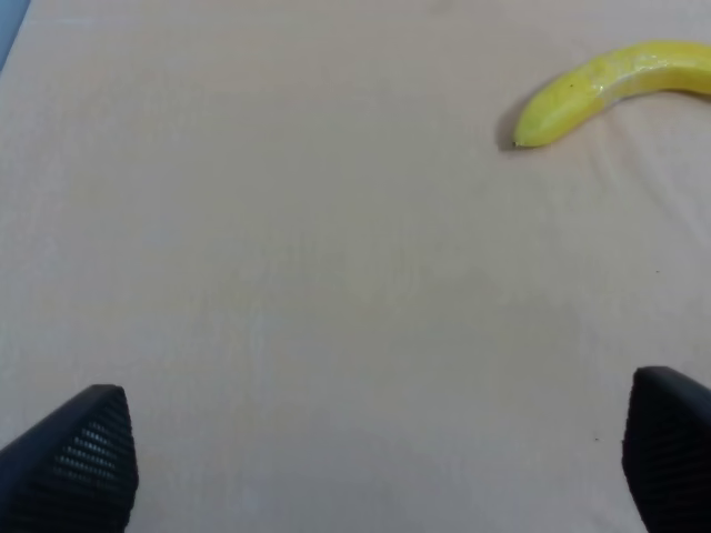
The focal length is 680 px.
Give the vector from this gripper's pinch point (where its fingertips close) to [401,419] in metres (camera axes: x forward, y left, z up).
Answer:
(0.252, -0.020, -0.055)

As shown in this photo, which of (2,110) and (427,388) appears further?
(2,110)

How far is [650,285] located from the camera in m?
0.420

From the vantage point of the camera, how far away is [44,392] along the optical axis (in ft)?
1.242

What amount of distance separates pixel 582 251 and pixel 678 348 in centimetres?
8.0

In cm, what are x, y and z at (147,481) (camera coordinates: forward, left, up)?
(35.2, 10.9, -11.0)

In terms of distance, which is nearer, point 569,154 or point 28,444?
point 28,444

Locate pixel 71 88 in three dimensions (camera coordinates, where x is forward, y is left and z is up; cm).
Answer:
(51.1, 21.4, 13.4)

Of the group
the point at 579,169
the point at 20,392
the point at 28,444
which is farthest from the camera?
the point at 579,169

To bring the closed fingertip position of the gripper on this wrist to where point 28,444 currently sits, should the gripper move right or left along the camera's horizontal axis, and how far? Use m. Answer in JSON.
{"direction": "left", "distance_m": 0.050}

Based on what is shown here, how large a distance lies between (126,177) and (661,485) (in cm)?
42.3

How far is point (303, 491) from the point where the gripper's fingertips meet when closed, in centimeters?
24.8

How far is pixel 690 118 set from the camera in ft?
1.639

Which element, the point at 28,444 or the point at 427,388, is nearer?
the point at 28,444

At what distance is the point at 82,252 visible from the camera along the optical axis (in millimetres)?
430

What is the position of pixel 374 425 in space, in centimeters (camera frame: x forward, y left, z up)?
(37.0, -0.9, -8.6)

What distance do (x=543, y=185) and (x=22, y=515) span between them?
1.389ft

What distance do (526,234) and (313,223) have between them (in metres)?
0.138

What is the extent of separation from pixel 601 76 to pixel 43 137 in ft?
1.296

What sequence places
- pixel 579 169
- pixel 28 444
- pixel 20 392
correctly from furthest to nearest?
pixel 579 169 → pixel 20 392 → pixel 28 444

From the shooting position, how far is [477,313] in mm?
408

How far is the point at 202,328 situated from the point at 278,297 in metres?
0.048

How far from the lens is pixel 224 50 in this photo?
0.536 metres

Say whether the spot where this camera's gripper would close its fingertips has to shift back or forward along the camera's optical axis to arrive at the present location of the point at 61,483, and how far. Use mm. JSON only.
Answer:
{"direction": "back", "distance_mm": 26}

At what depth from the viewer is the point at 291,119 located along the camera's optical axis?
1.628 feet

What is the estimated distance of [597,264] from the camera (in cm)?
42.8

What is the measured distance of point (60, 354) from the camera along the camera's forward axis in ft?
1.283
